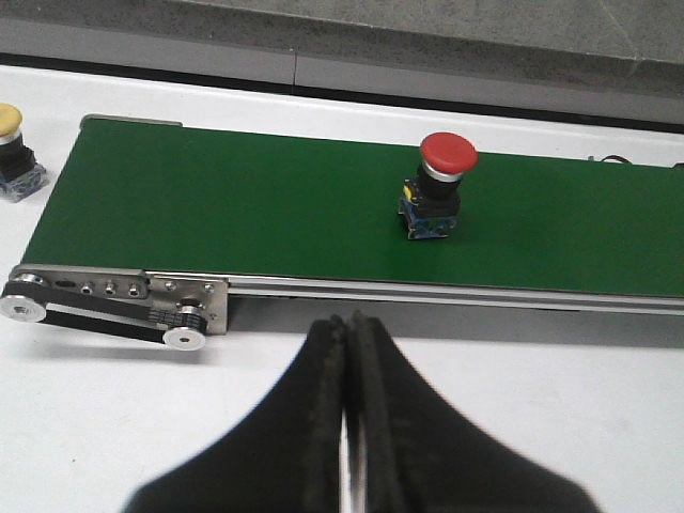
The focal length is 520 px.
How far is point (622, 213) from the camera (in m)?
0.437
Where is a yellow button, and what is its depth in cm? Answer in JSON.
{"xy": [11, 117], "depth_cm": 40.8}
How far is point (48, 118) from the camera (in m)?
0.520
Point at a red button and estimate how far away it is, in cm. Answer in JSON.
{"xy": [450, 154], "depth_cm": 34.5}
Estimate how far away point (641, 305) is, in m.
0.386
